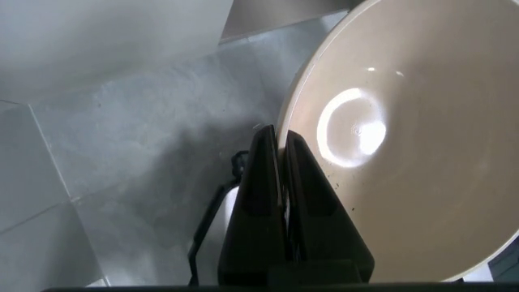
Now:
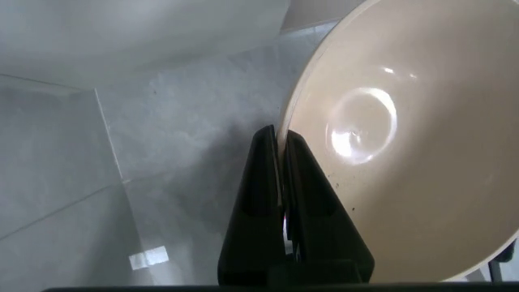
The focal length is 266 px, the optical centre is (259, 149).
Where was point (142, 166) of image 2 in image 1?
[92, 181]
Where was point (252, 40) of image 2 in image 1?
[196, 49]
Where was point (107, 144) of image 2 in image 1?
[50, 162]
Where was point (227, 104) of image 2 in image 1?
[175, 110]
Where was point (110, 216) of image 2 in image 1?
[62, 237]
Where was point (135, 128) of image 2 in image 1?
[81, 142]
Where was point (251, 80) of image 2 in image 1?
[196, 87]
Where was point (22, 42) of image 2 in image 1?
out of view
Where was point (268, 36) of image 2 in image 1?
[210, 45]
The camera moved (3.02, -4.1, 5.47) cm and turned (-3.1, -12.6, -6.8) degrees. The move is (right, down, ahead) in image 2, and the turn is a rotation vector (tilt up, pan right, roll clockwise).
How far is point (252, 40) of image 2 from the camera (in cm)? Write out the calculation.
Match in image 1: (196, 49)
Lens distortion: small
Without the rotation = (196, 49) rotated by (3.1, 12.6, 6.8) degrees = (268, 31)
Disparity in x = 268 - 252 = 16 px
Pixels from centre = 268 - 259 = 9 px
Depth = (focal length * move right - pixels from centre * move ahead) / disparity = (266 * 3.02 - 9 * 5.47) / 16 = (803.32 - 49.23) / 16 = 754.09 / 16 = 47.1 cm
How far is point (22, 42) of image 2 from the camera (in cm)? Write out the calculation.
Match in image 1: out of view, so can't triangulate
Estimated depth ≈ 25.6 cm
